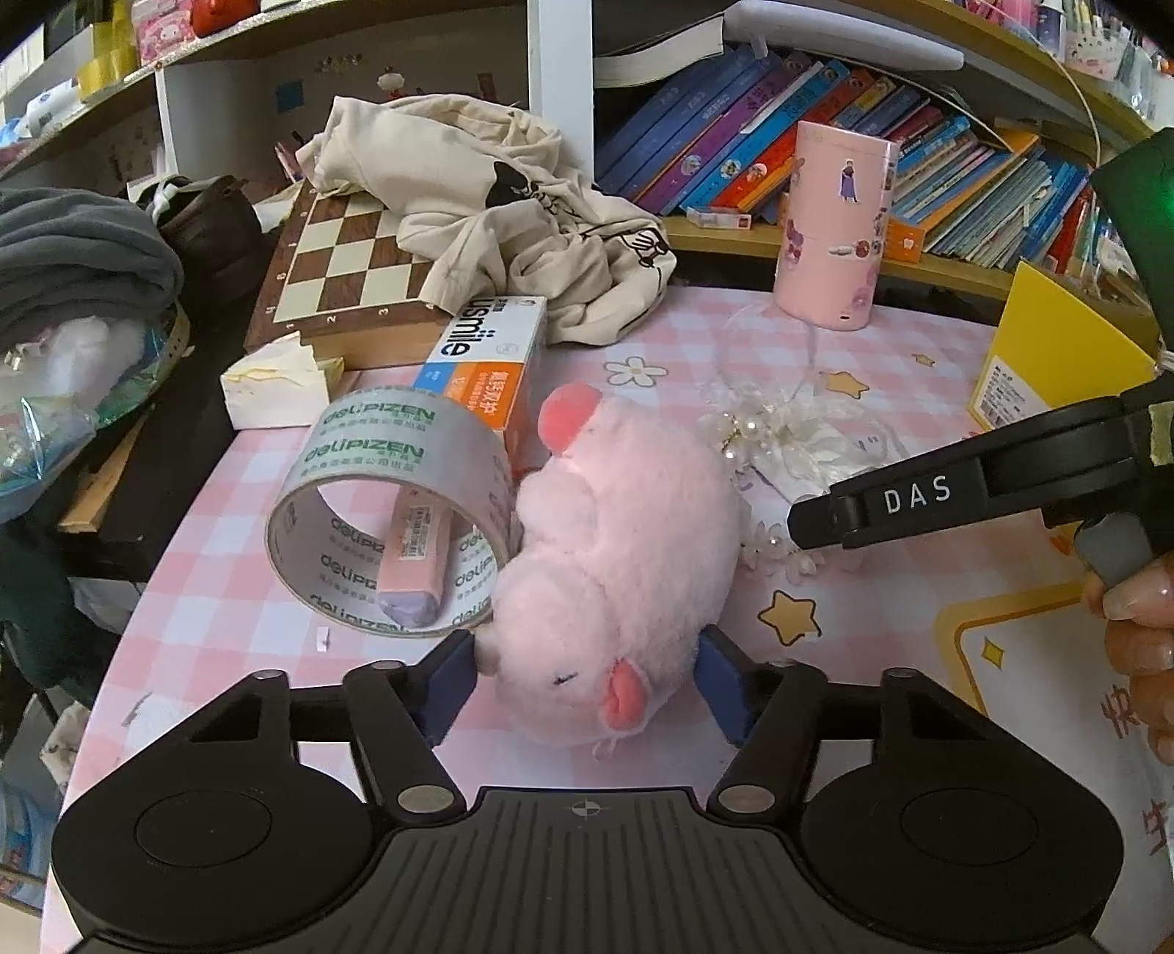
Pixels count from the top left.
> To grasp the pink plush @ (617, 577), what opening width is needed? (in centimetres)
6.0 cm
> Depth check: which is nearer the camera, the yellow box @ (1049, 362) or the pink plush @ (617, 577)?
The pink plush
> real length of the pink plush @ (617, 577)? (in centimetres)
9.6 cm
